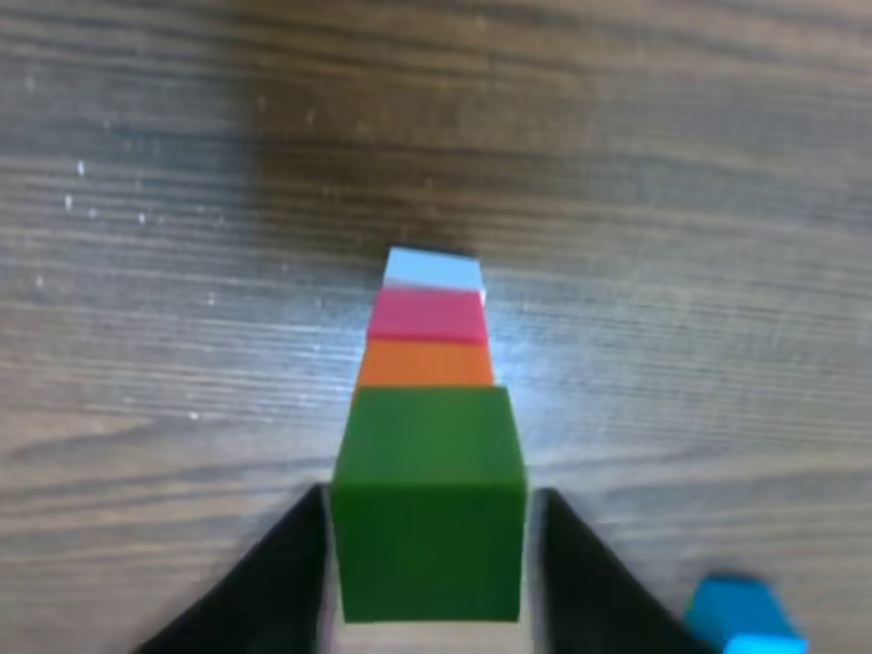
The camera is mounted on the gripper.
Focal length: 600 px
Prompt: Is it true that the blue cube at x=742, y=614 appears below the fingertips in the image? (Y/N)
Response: Y.

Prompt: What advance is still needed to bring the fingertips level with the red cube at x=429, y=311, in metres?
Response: About 0.048 m.

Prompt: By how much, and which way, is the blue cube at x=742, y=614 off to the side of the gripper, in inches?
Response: 4.3 in to the right to line up with the blue cube at x=742, y=614.

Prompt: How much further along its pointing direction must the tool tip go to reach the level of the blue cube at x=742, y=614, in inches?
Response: Approx. 2.5 in.

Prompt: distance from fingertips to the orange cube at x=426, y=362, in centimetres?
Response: The fingertips are 2.8 cm from the orange cube at x=426, y=362.

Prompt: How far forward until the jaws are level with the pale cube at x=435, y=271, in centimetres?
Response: 7.4 cm.

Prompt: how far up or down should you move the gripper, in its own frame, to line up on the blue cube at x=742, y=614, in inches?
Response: The TCP, moving up or down in the end effector's frame to center on the blue cube at x=742, y=614, needs to go 4.4 in down.

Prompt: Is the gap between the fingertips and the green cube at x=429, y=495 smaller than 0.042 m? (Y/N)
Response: Y

